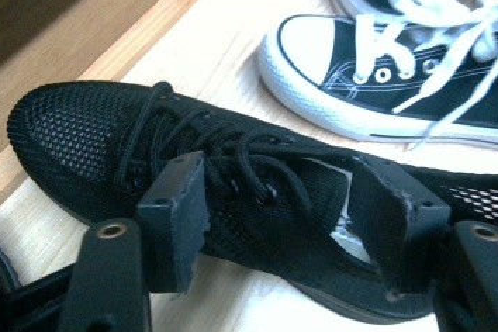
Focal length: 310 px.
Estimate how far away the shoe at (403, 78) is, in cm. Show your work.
Physical size ≈ 8.4 cm
Opposite edges: (403, 24), (403, 141)
Size in pixels = 141 - 24 = 117 px
Depth = focal length · physical size / size in pixels = 310 · 8.4 / 117 = 22.3 cm
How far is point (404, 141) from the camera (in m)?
0.236
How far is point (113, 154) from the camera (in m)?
0.150
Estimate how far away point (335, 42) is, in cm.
21.8
